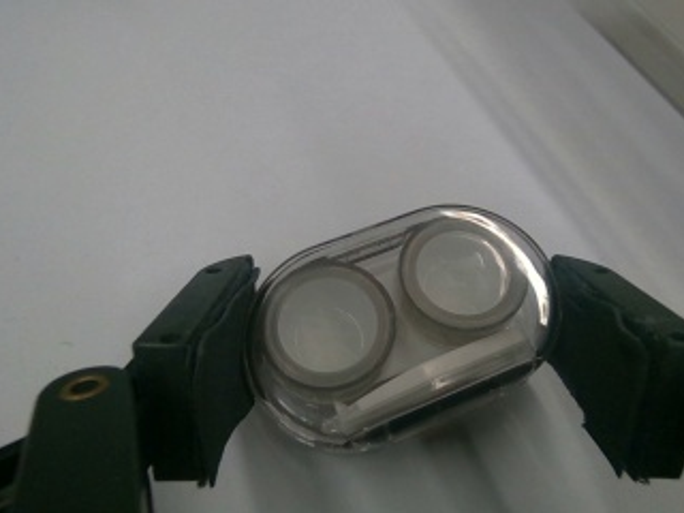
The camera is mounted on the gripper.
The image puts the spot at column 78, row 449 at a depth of 5.0 centimeters.
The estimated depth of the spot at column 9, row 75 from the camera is 15.1 centimeters.
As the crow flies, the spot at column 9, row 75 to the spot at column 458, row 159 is 14.4 centimeters.
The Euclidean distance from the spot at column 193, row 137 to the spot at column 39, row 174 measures 4.3 centimeters.
